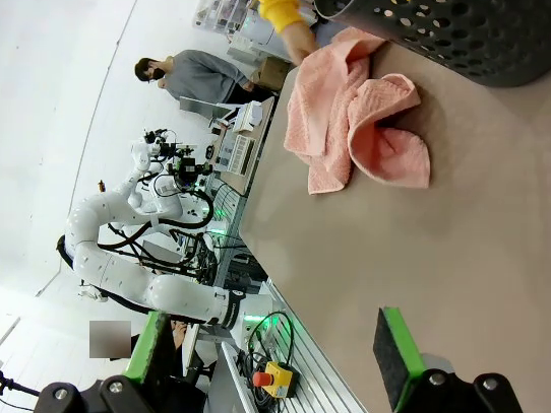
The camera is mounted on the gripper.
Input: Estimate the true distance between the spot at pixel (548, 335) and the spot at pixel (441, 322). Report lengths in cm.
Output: Roughly 13 centimeters.
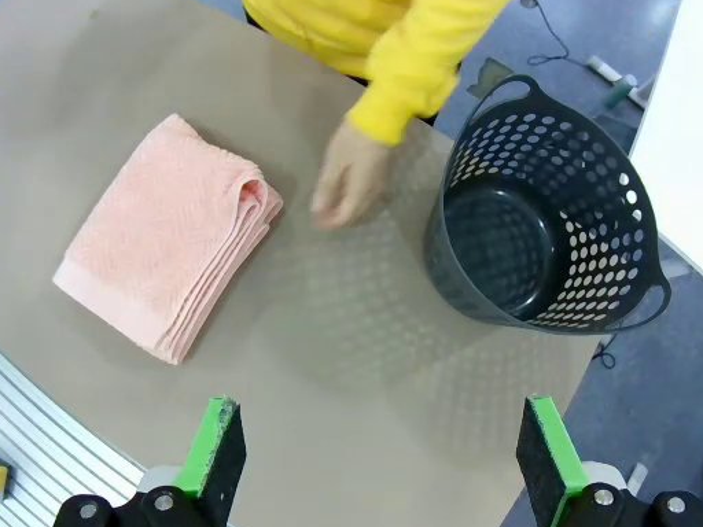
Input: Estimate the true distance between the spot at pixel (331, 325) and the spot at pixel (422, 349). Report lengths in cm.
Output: Roughly 12 centimeters.
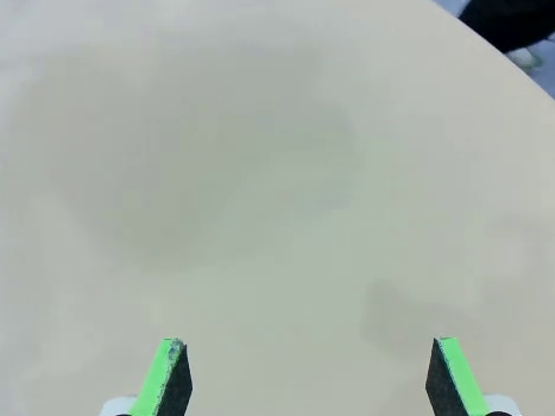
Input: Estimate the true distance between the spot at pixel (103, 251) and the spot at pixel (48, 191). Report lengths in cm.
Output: Roughly 9 centimeters.
